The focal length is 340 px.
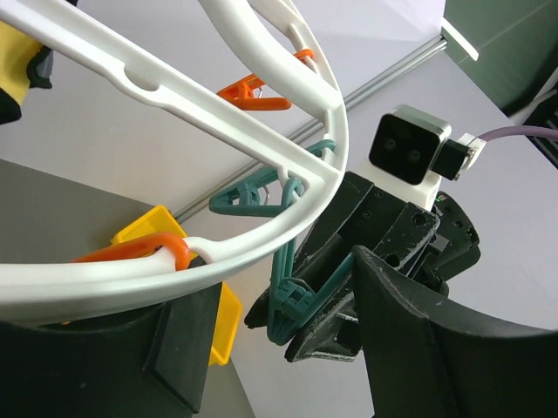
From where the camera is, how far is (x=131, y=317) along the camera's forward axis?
7.4cm

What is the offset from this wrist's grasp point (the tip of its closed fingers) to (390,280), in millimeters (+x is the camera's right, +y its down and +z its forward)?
(31, 2, -48)

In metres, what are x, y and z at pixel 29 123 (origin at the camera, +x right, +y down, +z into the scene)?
(-0.437, -0.149, 0.578)

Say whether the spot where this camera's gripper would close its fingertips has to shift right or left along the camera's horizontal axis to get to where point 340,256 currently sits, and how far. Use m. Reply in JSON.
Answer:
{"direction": "right", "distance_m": 0.034}

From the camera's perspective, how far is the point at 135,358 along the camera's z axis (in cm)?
6.6

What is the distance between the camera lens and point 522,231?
79.3 cm

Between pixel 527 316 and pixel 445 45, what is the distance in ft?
2.367

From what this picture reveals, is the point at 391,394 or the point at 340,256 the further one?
the point at 340,256

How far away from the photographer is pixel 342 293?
0.545 ft

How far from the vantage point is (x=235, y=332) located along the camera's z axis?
964mm

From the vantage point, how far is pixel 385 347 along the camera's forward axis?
9.4 centimetres

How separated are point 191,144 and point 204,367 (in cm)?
77.8

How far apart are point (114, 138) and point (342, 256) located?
649 millimetres

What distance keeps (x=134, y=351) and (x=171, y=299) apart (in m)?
0.021

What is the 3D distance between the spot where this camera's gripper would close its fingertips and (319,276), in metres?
0.052

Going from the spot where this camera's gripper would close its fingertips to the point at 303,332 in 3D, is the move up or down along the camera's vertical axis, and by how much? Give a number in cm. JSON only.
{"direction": "down", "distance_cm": 3.5}

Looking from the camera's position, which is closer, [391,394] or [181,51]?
[391,394]

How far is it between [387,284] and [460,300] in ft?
2.731

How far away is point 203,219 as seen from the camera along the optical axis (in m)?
1.082

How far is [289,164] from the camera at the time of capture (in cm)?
13.5

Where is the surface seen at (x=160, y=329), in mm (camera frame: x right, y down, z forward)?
(-28, 28, 78)

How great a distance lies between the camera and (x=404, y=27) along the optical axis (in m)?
0.839

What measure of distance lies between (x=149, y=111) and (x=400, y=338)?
2.340 feet

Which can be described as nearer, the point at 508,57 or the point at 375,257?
the point at 375,257

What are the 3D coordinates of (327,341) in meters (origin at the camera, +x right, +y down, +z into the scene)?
(0.025, 0.074, 0.190)

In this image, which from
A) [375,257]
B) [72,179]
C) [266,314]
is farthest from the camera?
[72,179]

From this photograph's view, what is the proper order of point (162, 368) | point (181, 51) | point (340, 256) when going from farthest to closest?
point (181, 51), point (340, 256), point (162, 368)
